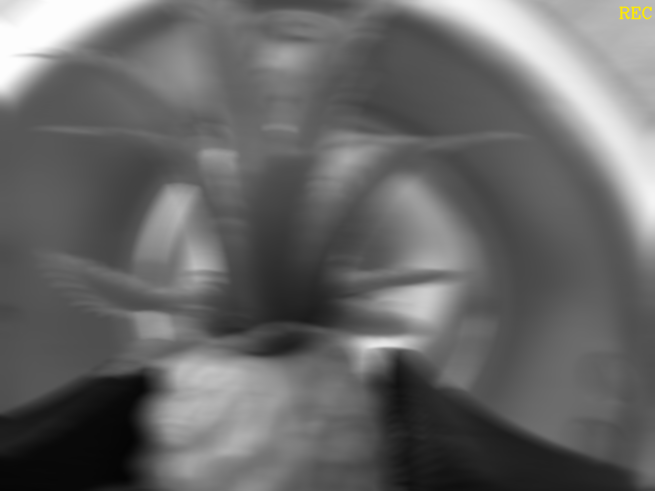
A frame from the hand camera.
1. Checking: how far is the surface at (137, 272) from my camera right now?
It's 0.160m away.
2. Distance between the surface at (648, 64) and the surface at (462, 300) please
roughly 0.095m
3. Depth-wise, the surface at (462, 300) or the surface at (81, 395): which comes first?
That's the surface at (81, 395).
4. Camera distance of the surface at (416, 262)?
I'd say 0.151m.
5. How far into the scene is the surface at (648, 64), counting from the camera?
Somewhere near 0.136m.
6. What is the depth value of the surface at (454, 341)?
Its depth is about 0.153m.
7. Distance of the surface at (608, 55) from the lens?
Somewhere near 0.137m.
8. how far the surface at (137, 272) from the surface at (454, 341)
Roughly 0.118m.
